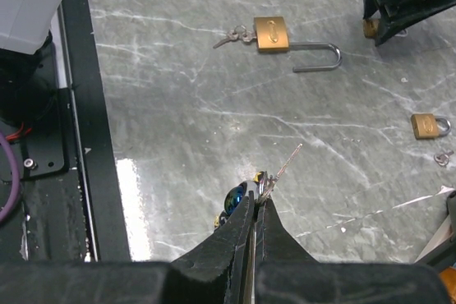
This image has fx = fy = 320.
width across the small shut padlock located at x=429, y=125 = 4 cm.
